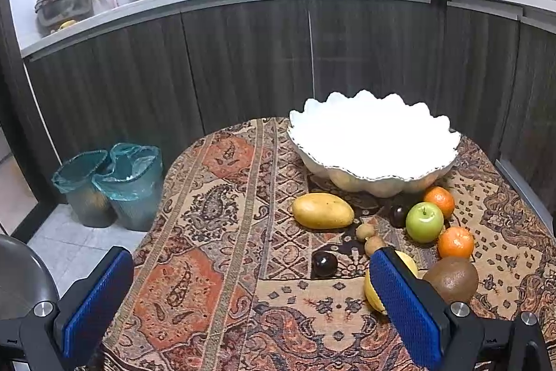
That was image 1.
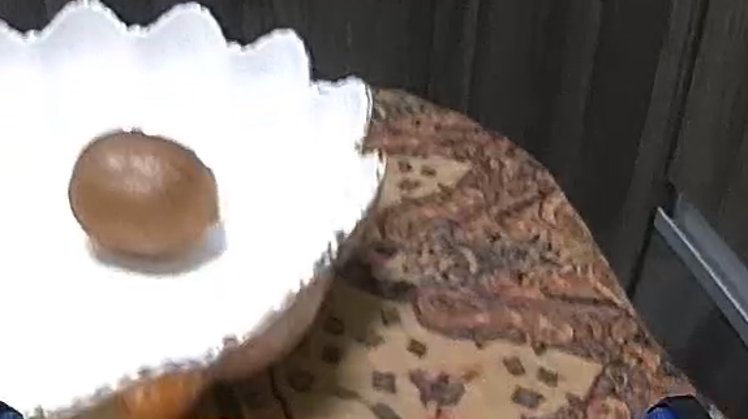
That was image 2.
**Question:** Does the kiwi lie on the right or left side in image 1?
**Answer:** right

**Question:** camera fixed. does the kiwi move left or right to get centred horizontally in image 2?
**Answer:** right

